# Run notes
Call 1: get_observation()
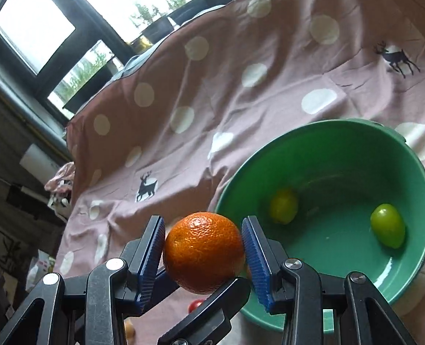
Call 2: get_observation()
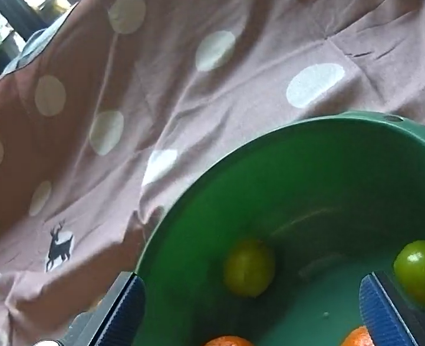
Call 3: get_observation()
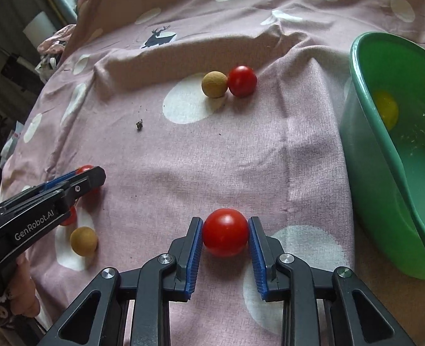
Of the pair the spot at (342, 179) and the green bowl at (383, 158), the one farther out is the spot at (342, 179).
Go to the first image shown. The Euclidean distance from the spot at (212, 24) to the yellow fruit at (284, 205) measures 49.7 cm.
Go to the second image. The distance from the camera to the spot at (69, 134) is 58.4 cm.
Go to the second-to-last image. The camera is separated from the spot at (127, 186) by 44.7 cm.
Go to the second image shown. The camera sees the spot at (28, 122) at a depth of 60.4 cm.
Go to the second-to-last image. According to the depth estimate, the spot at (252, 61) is 44.5 cm from the camera.
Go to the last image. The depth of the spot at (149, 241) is 13.6 cm.
